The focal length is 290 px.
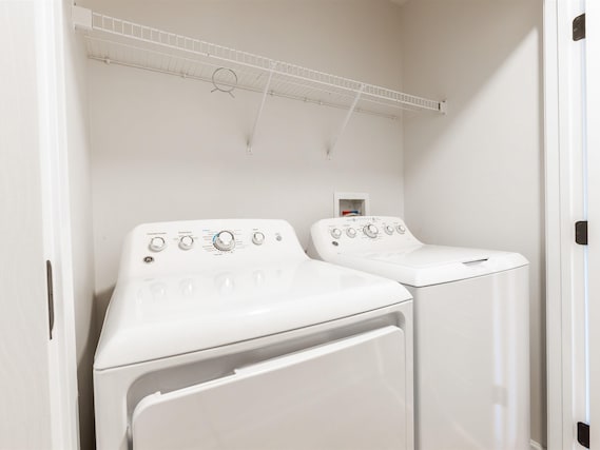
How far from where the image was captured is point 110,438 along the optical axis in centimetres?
48

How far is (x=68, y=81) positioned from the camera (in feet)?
2.19

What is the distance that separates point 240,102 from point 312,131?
16.7 inches

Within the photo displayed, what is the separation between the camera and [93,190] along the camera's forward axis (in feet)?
3.79

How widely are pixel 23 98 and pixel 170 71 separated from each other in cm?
108

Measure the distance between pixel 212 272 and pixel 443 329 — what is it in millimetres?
752

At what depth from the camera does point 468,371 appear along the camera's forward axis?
0.90 meters

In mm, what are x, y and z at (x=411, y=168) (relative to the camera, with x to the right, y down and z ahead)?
(743, -378, 1888)

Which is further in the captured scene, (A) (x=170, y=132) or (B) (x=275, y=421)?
(A) (x=170, y=132)

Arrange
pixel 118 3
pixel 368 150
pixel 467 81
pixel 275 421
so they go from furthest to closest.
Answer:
1. pixel 368 150
2. pixel 467 81
3. pixel 118 3
4. pixel 275 421

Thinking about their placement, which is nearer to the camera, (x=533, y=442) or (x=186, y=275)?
(x=186, y=275)

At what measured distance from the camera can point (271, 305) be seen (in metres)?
0.63

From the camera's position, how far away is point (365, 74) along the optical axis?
182 cm

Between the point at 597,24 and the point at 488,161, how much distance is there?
1.94ft

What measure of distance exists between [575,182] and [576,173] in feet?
0.12

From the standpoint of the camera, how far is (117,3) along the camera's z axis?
3.90 feet

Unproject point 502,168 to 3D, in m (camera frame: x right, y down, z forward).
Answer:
(0.98, -0.28, 1.37)

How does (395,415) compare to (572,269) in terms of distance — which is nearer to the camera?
(395,415)

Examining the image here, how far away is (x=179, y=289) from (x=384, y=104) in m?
1.68

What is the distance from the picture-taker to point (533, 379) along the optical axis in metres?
1.25

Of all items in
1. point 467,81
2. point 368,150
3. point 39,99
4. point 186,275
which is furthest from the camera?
point 368,150

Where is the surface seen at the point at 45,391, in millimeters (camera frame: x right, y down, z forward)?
(-334, 219, 380)

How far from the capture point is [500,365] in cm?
98
